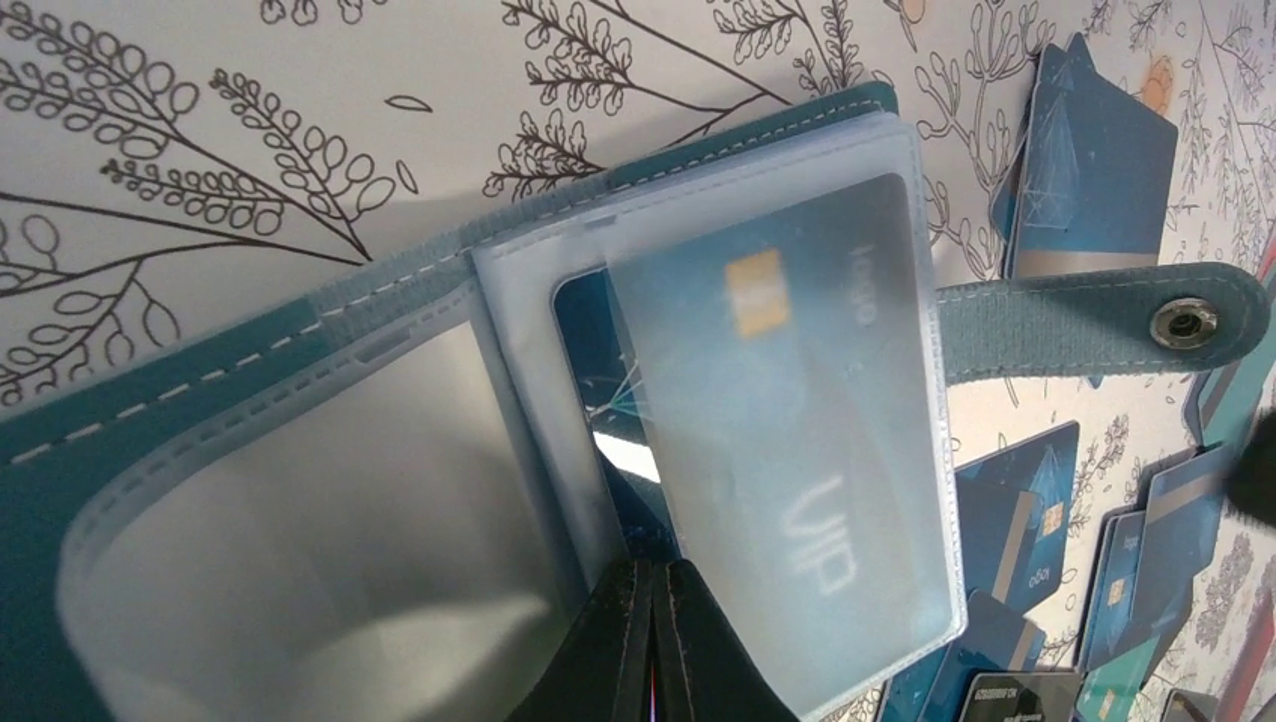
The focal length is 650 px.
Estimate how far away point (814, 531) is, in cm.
10.5
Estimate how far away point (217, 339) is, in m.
0.065
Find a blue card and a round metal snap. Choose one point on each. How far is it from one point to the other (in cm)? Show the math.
Blue card: pixel (1123, 527), depth ≈ 21.4 cm
Round metal snap: pixel (1184, 319), depth ≈ 11.7 cm
Offset in the image plane ≈ 8.8 cm
Depth offset = 21.4 - 11.7 = 9.7 cm
Straight-line distance = √(offset in the image plane² + depth offset²) = √(8.8² + 9.7²) = 13.1 cm
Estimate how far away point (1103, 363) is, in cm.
12.0
